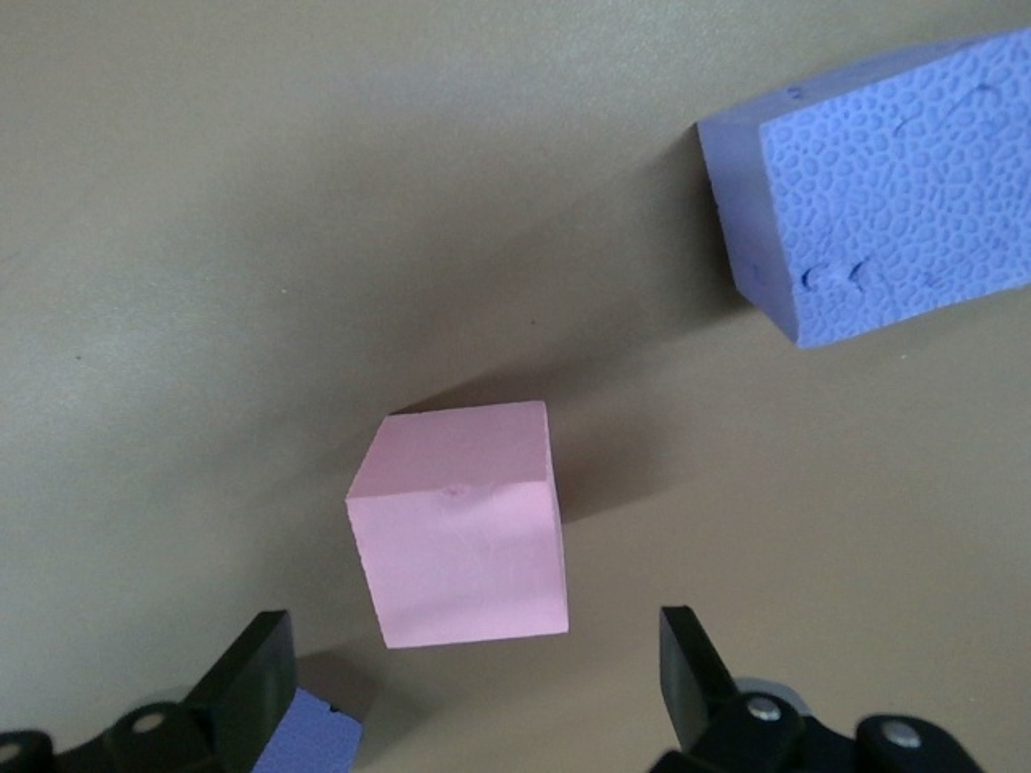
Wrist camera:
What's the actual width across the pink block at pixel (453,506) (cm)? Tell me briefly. The width across the pink block at pixel (453,506) works out to 6.1 centimeters.
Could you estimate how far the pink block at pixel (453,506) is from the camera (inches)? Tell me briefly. The pink block at pixel (453,506) sits 7.2 inches from the camera.
